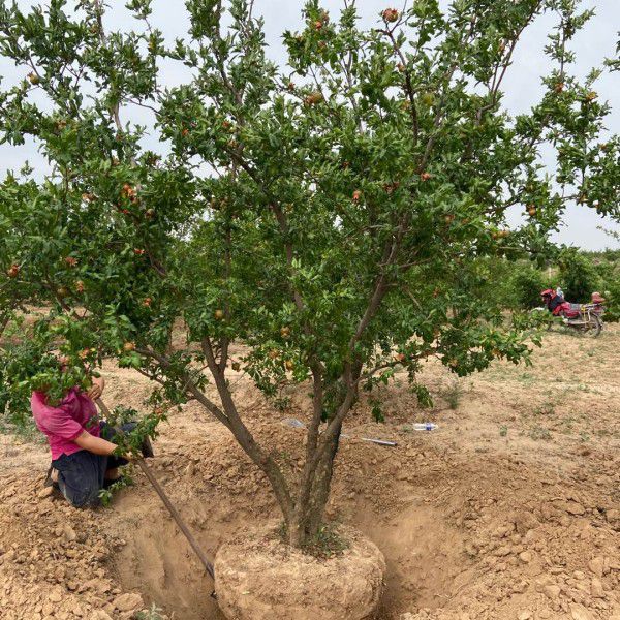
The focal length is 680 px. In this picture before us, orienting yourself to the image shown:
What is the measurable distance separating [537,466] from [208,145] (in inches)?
169

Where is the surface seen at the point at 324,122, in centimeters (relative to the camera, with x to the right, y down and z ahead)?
(9, -114, 413)

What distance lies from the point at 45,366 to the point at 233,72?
2.28 m

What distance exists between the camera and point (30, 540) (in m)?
4.89

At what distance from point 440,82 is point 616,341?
1232 centimetres

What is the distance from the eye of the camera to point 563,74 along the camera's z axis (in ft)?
15.5

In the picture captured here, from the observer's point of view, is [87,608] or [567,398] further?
[567,398]

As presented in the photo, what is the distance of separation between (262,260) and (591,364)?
8.88 m

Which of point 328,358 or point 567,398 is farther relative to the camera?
point 567,398

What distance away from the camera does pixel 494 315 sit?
14.7ft

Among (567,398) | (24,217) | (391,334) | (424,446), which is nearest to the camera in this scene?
(24,217)

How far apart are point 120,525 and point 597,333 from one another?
12972mm

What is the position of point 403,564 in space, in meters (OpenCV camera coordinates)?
(0.78, 2.12, 5.64)

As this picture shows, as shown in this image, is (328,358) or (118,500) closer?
(328,358)

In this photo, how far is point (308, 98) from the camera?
4188mm

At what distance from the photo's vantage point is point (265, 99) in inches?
188

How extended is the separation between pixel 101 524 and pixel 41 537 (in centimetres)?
55

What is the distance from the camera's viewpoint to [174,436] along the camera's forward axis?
24.0 ft

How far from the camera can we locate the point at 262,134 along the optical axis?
3.94 m

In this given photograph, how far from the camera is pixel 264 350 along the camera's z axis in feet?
14.3

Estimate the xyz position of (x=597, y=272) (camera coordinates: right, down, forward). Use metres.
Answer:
(8.63, -1.13, 20.33)

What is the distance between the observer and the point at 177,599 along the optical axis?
211 inches

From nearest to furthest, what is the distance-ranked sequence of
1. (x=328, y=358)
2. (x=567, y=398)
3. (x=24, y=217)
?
1. (x=24, y=217)
2. (x=328, y=358)
3. (x=567, y=398)
